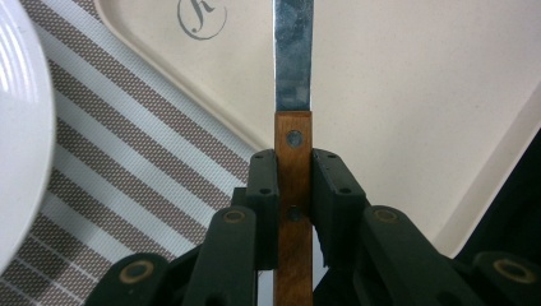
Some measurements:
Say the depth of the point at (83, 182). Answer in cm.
I'd estimate 15.6 centimetres.

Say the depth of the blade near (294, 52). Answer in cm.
I'd estimate 8.7 centimetres.

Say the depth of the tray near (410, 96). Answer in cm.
I'd estimate 18.3 centimetres.

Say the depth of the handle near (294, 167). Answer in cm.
I'd estimate 9.0 centimetres.

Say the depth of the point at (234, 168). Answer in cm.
I'd estimate 16.8 centimetres.

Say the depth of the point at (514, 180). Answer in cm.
I'd estimate 19.0 centimetres.

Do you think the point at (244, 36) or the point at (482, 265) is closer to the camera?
The point at (482, 265) is closer.

